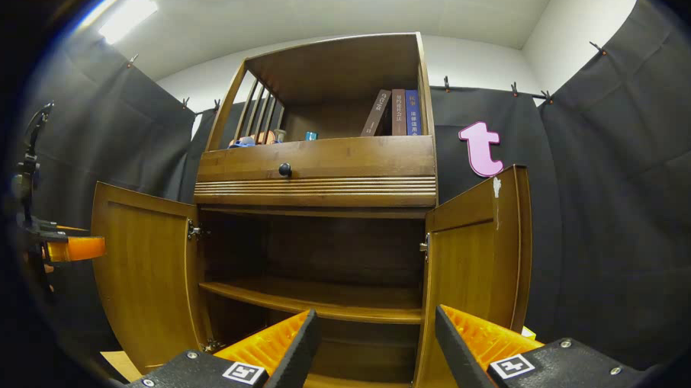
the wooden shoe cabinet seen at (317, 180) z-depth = 18.4 in.
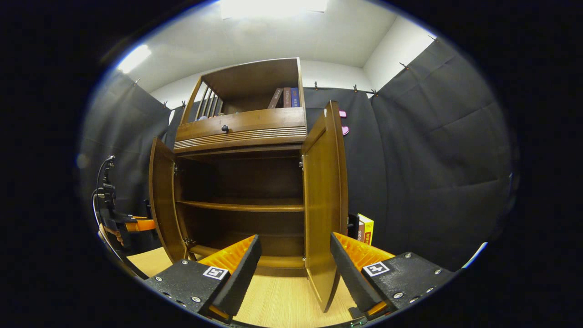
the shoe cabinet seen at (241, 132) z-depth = 19.1 in.
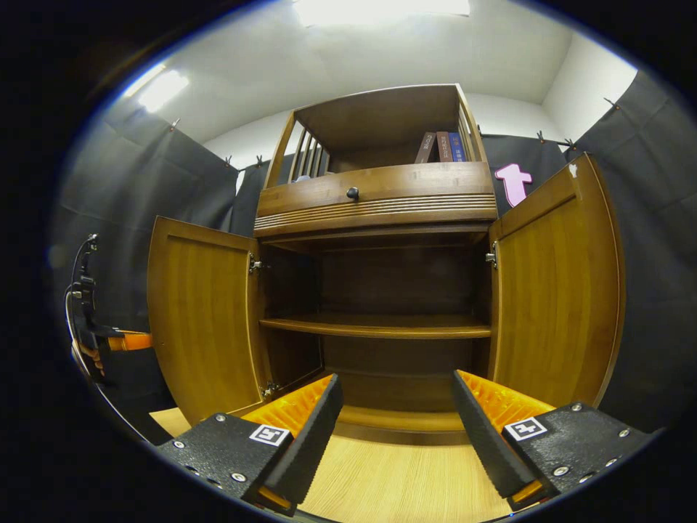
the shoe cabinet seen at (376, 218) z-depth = 17.9 in.
